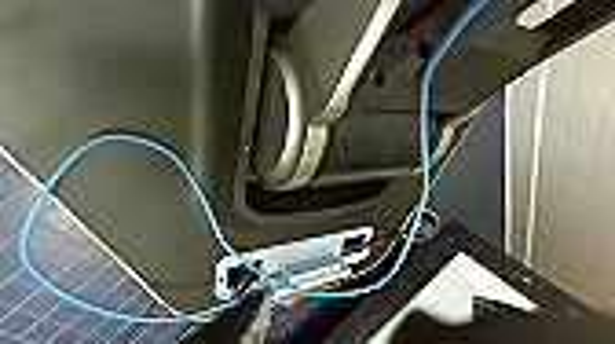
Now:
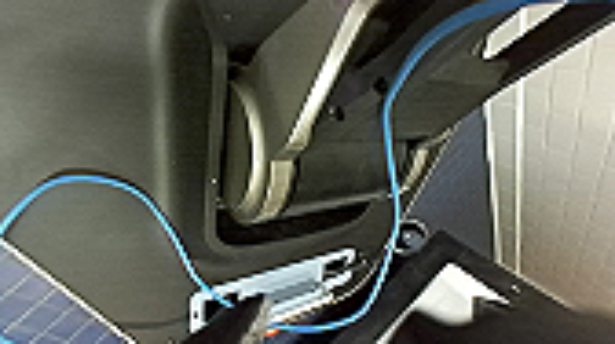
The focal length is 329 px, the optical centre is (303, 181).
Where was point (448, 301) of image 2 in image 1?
[456, 290]
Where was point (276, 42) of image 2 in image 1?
[319, 7]
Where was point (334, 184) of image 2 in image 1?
[364, 155]
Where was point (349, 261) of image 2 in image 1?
[367, 239]
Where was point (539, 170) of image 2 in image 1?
[557, 163]
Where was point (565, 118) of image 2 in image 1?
[587, 111]
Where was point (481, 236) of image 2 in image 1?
[492, 228]
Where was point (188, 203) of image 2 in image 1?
[221, 169]
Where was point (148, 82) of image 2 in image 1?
[188, 47]
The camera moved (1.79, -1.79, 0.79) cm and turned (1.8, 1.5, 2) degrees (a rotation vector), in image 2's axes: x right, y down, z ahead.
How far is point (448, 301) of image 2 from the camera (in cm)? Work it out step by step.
Match in image 1: (456, 290)
Lens distortion: small
Without the rotation = (456, 290) rotated by (-1.8, -1.5, -2) degrees = (451, 295)
Disparity in y = 295 − 301 = -6 px, too small to triangulate
Depth by eye ≈ 89.3 cm
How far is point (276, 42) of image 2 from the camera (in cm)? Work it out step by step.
Match in image 1: (319, 7)
Lens distortion: small
Without the rotation = (319, 7) rotated by (-1.8, -1.5, -2) degrees = (304, 20)
Disparity in x = 304 − 276 = 28 px
Pixels from centre = 304 − 303 = 1 px
Depth = (focal length × move right − pixels from centre × move ahead) / disparity = (329 × 1.79 − 1 × 0.79) / 28 = (588.91 − 0.79) / 28 = 588.12 / 28 = 21.0 cm
